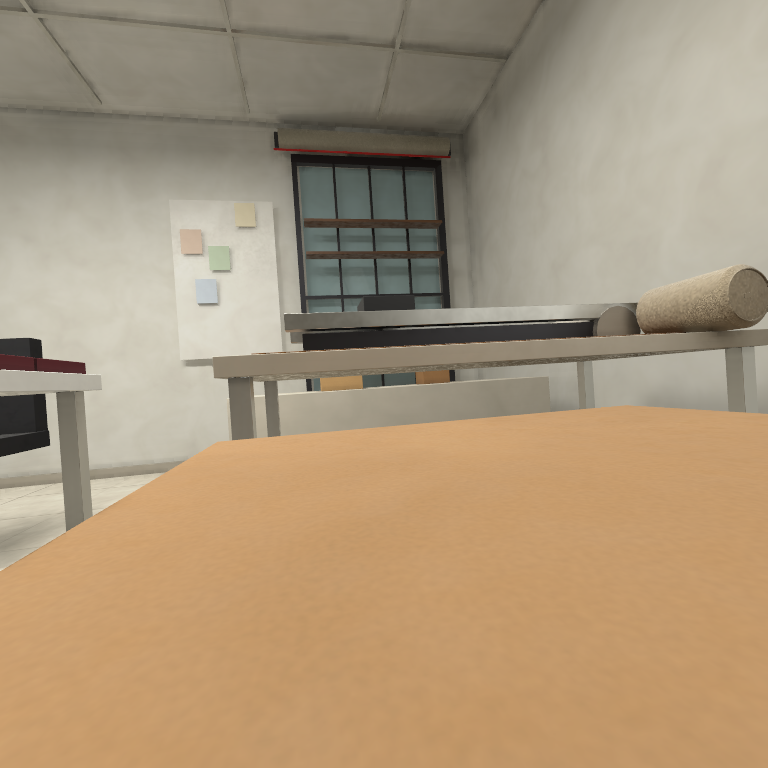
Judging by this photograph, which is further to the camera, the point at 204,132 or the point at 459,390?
the point at 204,132

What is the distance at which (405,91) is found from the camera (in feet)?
11.208

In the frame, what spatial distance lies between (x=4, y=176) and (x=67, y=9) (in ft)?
5.154

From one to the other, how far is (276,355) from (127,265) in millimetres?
3443

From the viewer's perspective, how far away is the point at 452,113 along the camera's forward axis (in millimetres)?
3743

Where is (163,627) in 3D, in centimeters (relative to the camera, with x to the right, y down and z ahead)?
(-8.4, 9.3, 14.6)

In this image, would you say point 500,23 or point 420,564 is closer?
point 420,564

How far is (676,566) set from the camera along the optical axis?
166 millimetres

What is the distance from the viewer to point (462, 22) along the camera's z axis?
109.67 inches

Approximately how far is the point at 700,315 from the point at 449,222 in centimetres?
328.9

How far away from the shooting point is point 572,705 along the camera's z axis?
10.1 centimetres

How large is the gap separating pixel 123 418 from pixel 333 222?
8.563 ft

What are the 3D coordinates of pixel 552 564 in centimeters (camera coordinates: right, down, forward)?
(7.7, 8.2, 17.4)

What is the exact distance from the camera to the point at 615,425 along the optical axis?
1.860 ft

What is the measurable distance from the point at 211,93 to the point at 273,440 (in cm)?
391.9

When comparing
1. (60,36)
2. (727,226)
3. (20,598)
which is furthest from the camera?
(60,36)

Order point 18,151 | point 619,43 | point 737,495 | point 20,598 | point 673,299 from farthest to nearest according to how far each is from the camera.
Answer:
1. point 18,151
2. point 619,43
3. point 673,299
4. point 737,495
5. point 20,598

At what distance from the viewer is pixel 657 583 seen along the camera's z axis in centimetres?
15.4

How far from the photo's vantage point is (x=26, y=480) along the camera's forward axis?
3240 mm

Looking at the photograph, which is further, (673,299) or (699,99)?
(699,99)

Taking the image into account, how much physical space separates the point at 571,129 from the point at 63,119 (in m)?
4.187

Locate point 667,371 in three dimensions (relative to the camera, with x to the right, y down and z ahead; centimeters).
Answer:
(142.0, -6.3, 192.0)

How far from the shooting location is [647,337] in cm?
108.9
